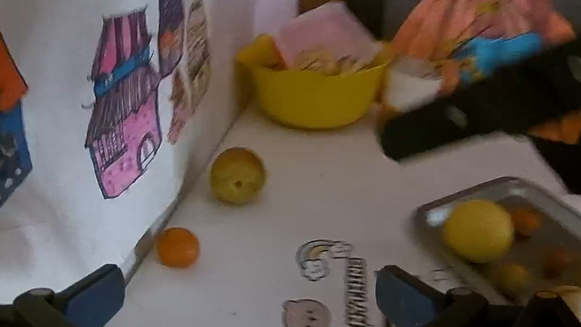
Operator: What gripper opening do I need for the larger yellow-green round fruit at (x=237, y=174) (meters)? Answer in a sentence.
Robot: The real width of the larger yellow-green round fruit at (x=237, y=174) is roughly 0.052m.
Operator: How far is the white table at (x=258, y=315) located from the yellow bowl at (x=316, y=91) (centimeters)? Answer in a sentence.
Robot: Measured point to point, the white table at (x=258, y=315) and the yellow bowl at (x=316, y=91) are 29.6cm apart.
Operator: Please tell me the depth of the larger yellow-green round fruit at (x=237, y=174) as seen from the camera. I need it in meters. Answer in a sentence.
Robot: The distance from the camera to the larger yellow-green round fruit at (x=237, y=174) is 0.348m.
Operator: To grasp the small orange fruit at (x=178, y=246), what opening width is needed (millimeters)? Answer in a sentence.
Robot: The breadth of the small orange fruit at (x=178, y=246) is about 34mm.
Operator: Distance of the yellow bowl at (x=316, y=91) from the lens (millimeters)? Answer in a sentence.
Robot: The camera is separated from the yellow bowl at (x=316, y=91) by 467mm.
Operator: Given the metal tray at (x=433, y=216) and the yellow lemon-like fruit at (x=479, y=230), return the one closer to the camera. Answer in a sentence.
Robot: Of the metal tray at (x=433, y=216) and the yellow lemon-like fruit at (x=479, y=230), the shallower in depth is the yellow lemon-like fruit.
